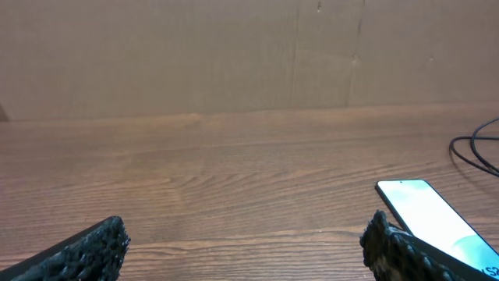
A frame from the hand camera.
How far are the tips of the gripper jaws from the phone?
Options: 12.3 inches | 18.9 inches
-> 12.3 inches
